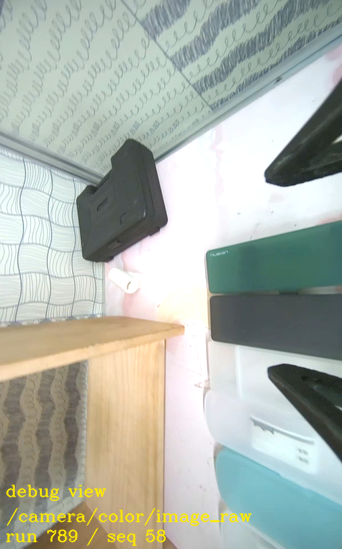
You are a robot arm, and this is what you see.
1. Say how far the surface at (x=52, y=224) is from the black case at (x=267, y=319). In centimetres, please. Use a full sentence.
The real-world distance between the surface at (x=52, y=224) and the black case at (x=267, y=319) is approximately 50.3 centimetres.
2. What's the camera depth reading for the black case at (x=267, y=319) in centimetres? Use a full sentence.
The image puts the black case at (x=267, y=319) at a depth of 24.0 centimetres.
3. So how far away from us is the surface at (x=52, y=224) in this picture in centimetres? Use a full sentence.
The camera's distance to the surface at (x=52, y=224) comes out to 49.1 centimetres.
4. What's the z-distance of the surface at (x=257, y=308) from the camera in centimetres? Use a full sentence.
In this image, the depth of the surface at (x=257, y=308) is roughly 24.9 centimetres.
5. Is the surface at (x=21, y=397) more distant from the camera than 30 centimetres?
yes
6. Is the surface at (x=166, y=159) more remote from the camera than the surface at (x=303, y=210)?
yes
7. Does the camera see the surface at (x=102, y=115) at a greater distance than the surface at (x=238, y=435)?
yes
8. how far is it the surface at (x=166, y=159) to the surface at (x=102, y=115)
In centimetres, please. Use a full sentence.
The distance from the surface at (x=166, y=159) to the surface at (x=102, y=115) is 14.8 centimetres.
